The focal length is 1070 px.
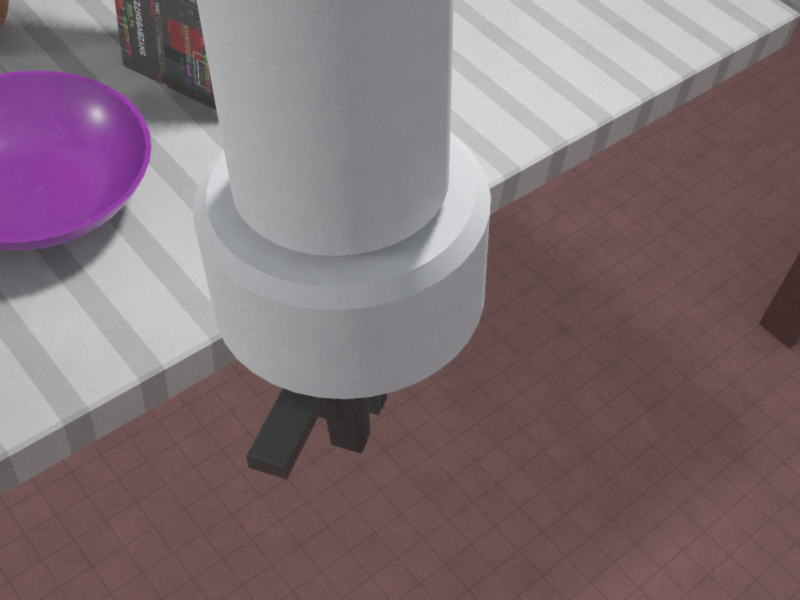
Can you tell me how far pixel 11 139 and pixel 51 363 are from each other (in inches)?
6.10

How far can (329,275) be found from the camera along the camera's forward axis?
22.9cm

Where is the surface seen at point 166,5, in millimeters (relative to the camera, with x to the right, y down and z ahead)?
(-132, -167, 604)

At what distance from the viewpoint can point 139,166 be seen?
0.572 m

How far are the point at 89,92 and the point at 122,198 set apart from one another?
0.092 meters

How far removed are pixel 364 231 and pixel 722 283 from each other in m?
1.573

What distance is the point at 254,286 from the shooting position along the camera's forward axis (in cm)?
23.1

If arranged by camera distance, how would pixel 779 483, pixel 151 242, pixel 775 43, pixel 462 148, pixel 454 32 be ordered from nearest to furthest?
pixel 462 148 < pixel 151 242 < pixel 454 32 < pixel 775 43 < pixel 779 483

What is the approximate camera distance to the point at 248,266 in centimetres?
23.1

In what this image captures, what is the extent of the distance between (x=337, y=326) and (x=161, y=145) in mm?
421

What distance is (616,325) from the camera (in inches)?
64.30

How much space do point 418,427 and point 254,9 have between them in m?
1.320

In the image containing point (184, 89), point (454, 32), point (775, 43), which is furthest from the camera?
point (775, 43)

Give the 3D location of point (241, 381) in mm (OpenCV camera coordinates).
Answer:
(-223, 115, 1506)

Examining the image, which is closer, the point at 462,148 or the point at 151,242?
the point at 462,148

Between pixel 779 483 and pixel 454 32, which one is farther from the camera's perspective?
pixel 779 483

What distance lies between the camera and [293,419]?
25.2 centimetres

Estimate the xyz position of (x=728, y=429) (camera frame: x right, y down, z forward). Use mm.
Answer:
(471, 186, 1531)

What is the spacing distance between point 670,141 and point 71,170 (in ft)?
4.893

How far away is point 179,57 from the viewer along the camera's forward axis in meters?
0.628

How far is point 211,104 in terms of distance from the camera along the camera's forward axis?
642 millimetres

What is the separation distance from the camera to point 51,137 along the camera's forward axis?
1.992ft

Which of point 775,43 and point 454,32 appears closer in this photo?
point 454,32
